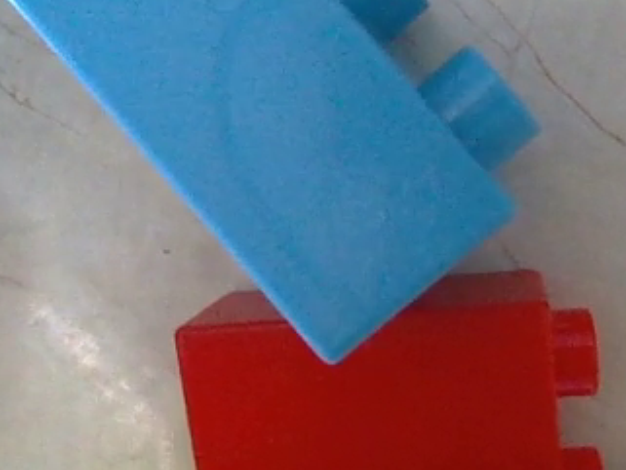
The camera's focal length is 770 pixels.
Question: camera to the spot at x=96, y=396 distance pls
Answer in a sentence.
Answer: Relative to the camera, the spot at x=96, y=396 sits at a depth of 10.2cm.

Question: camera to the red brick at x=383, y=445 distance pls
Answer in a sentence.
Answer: Relative to the camera, the red brick at x=383, y=445 sits at a depth of 7.7cm.

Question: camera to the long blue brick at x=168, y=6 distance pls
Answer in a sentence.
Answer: Relative to the camera, the long blue brick at x=168, y=6 sits at a depth of 5.9cm.

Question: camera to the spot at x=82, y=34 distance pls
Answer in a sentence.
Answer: Relative to the camera, the spot at x=82, y=34 sits at a depth of 6.0cm.

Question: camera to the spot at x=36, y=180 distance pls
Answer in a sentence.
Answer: Relative to the camera, the spot at x=36, y=180 sits at a depth of 9.9cm.

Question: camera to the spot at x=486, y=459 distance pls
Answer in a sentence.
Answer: Relative to the camera, the spot at x=486, y=459 sits at a depth of 7.5cm.

